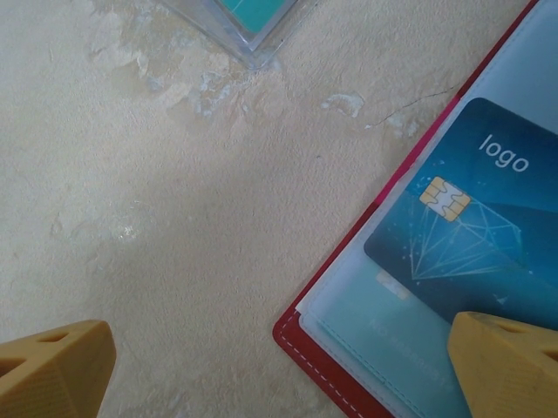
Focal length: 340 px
is the blue credit card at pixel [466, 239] left or right of the card holder at pixel [364, 322] in this picture?
[A] left
[B] right
B

To drag the card holder at pixel [364, 322] across to the blue credit card, does it go up or down in the image?
[A] up
[B] down
A

